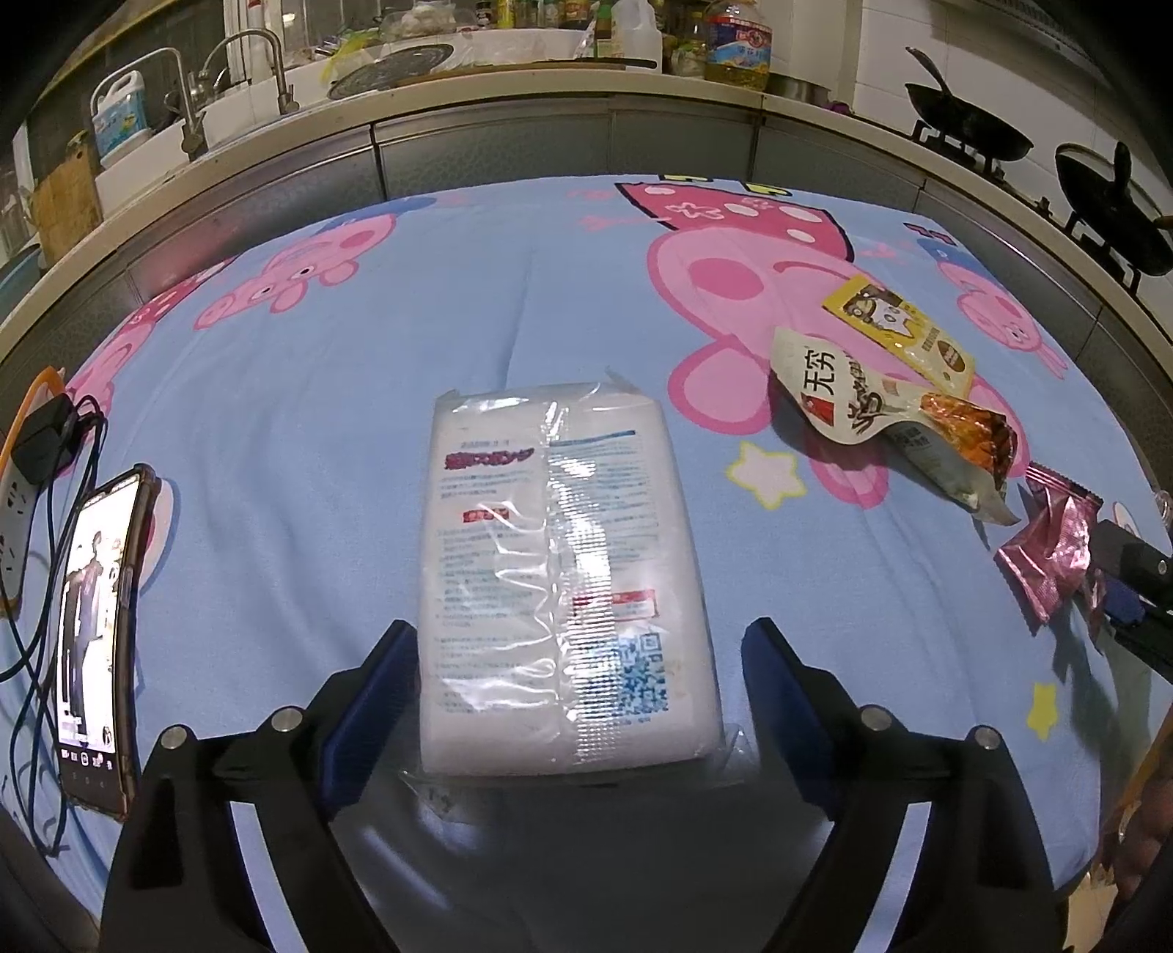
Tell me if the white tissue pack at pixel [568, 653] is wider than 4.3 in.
no

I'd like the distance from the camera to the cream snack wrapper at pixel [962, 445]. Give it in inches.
Roughly 5.1 in.

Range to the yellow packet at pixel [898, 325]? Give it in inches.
It's roughly 7.8 in from the lens.

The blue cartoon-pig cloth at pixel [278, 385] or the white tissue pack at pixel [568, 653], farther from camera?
The blue cartoon-pig cloth lies farther out.

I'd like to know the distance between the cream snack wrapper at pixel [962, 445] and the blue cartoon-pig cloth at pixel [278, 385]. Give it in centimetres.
Somewhere around 30.6 cm.

